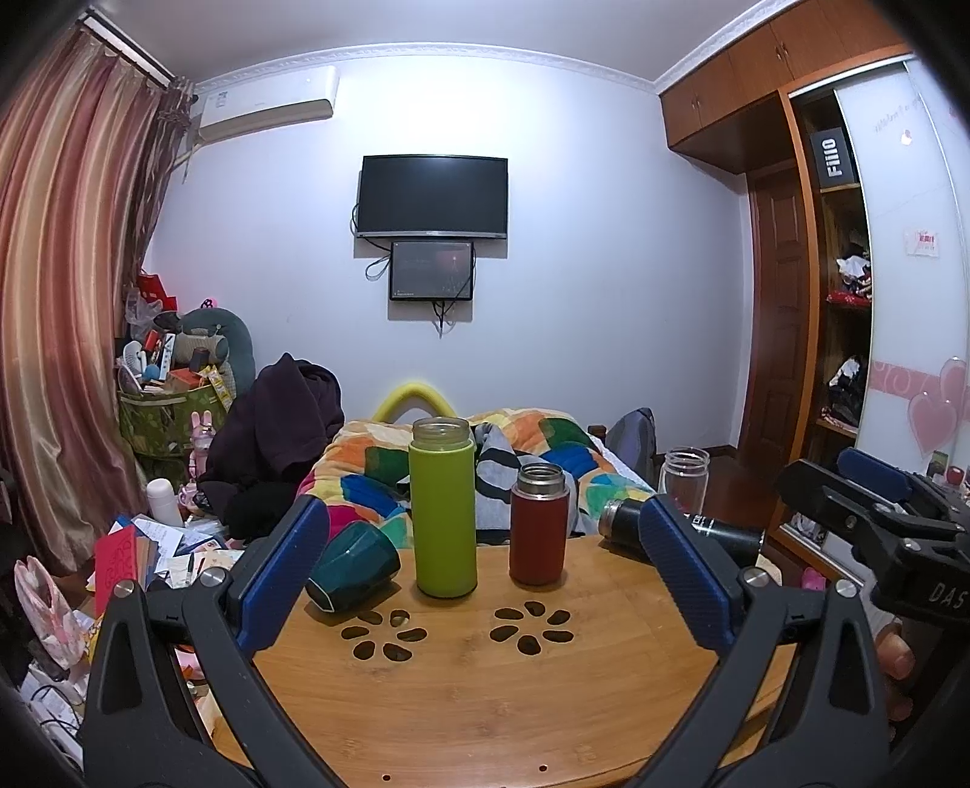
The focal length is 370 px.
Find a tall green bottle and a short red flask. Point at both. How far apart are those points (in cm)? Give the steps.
Tall green bottle: pixel (443, 516), depth: about 33.1 cm
Short red flask: pixel (538, 525), depth: about 34.9 cm
Offset across the image: about 9.3 cm
Depth offset = 34.9 - 33.1 = 1.8 cm
Straight-line distance = sqrt(offset across the image^2 + depth offset^2) = sqrt(9.3^2 + 1.8^2) = 9.5 cm
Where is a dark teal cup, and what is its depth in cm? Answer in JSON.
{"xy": [352, 565], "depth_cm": 30.6}
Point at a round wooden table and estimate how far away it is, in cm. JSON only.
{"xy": [485, 697], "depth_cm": 20.9}
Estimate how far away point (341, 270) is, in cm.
169.3
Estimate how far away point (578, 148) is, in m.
1.733
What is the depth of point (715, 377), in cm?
216.5
